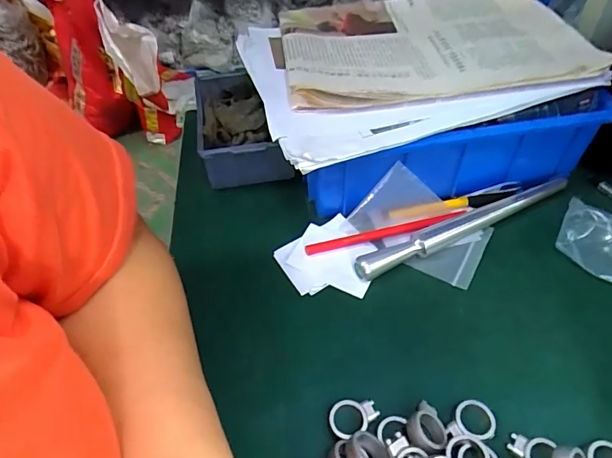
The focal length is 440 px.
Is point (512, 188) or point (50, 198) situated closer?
point (50, 198)

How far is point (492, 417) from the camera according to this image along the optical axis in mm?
289

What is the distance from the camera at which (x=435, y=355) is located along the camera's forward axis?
12.73 inches

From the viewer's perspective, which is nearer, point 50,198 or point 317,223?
point 50,198

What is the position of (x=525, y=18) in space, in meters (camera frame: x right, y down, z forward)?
(0.219, -0.209, 0.432)

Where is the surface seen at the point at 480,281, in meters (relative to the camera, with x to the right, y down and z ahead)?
(0.150, 0.045, 0.374)

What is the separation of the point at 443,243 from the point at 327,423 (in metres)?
0.188

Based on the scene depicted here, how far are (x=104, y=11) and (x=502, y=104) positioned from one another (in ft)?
6.563

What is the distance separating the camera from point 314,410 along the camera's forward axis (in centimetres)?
29.6

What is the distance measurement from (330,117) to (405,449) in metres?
0.269

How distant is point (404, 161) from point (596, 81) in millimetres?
181

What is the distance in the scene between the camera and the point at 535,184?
1.408 feet

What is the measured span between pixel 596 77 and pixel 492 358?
0.259m

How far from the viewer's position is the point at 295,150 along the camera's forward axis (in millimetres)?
350

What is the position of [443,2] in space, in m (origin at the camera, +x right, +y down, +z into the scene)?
(0.155, -0.256, 0.491)

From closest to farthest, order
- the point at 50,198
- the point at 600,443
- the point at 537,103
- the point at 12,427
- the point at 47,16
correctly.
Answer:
the point at 12,427 → the point at 50,198 → the point at 600,443 → the point at 537,103 → the point at 47,16

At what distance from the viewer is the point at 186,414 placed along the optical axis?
0.217 m

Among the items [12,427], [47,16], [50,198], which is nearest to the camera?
[12,427]

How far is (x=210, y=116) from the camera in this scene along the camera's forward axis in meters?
0.462

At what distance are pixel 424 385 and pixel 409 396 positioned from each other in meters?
0.014

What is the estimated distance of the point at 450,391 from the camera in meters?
0.306

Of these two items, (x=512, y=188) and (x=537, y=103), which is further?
(x=512, y=188)

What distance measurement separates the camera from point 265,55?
450mm
